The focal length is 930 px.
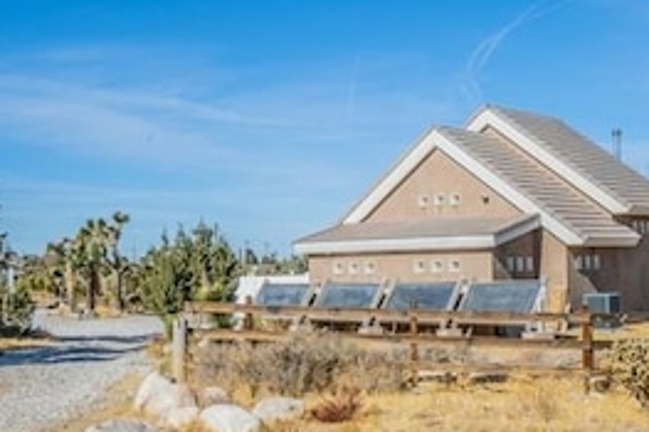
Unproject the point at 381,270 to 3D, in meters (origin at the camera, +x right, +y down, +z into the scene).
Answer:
(2.03, 1.95, 33.02)

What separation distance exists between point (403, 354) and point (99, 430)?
29.6 ft

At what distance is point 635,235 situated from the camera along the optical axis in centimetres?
3457

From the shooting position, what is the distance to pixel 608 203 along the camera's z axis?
35.1 metres

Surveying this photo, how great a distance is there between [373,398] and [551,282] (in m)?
17.7

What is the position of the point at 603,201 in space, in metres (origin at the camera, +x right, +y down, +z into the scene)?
(10.65, -0.54, 35.31)

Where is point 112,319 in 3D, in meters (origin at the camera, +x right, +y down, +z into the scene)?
(-10.68, 5.28, 47.51)

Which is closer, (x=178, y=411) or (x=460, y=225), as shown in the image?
(x=178, y=411)

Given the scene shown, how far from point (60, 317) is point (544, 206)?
29.0 m

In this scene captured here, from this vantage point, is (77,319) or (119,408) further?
(77,319)

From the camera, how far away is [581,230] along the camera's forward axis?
32053 mm

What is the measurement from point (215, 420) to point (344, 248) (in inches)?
841

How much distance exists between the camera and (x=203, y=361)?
17.3 metres

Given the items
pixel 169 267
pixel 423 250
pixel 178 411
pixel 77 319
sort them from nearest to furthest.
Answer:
pixel 178 411, pixel 169 267, pixel 423 250, pixel 77 319

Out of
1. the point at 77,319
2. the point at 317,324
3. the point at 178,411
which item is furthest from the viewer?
the point at 77,319

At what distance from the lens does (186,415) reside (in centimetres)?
1332

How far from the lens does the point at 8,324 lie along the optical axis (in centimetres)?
3205

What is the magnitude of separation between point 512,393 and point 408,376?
1898 mm

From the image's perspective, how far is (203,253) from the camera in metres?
26.9

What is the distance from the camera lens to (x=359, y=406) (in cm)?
1401

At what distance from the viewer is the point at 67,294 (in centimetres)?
5748

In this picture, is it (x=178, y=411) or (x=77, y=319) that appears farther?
(x=77, y=319)

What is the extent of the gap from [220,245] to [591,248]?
13.7 metres
